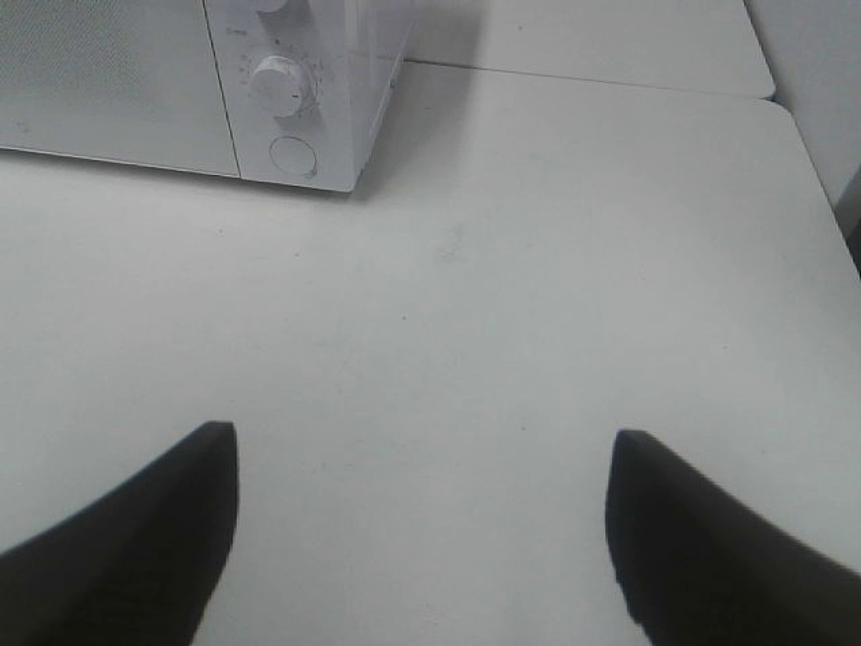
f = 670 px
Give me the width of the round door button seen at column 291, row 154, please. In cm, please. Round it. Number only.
3
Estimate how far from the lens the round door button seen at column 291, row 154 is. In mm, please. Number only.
511
